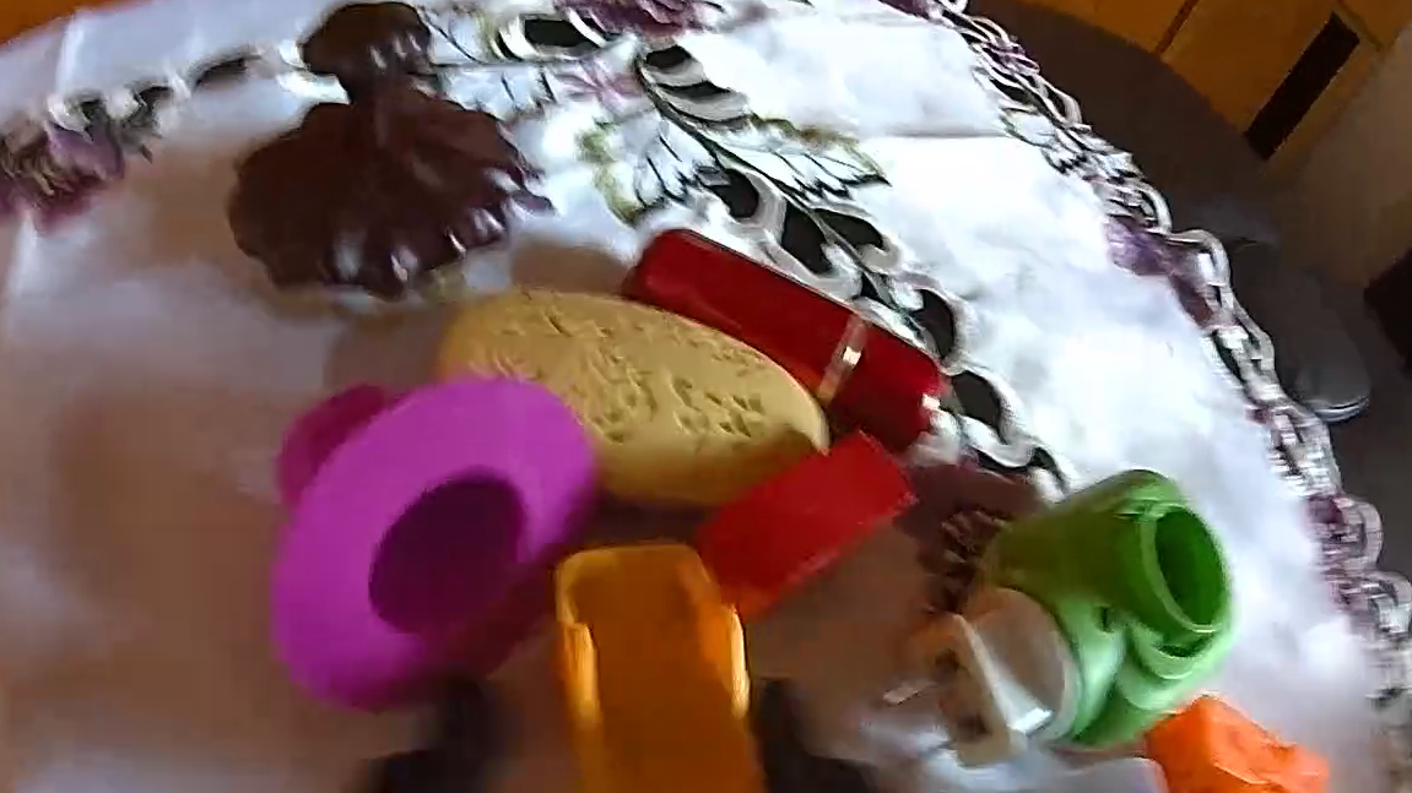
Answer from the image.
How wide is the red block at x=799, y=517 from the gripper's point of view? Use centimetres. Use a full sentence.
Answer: The red block at x=799, y=517 measures 1.7 centimetres across.
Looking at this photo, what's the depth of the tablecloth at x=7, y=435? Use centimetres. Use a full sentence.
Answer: The tablecloth at x=7, y=435 is at a depth of 12.5 centimetres.
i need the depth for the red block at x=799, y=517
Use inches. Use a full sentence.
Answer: Seen from the camera, the red block at x=799, y=517 lies at a depth of 4.6 inches.
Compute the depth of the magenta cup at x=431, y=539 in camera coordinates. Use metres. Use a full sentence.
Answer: The z-distance from the camera to the magenta cup at x=431, y=539 is 0.114 metres.
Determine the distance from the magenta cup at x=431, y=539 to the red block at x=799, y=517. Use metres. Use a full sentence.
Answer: Measured in 3D, the distance from the magenta cup at x=431, y=539 to the red block at x=799, y=517 is 0.058 metres.
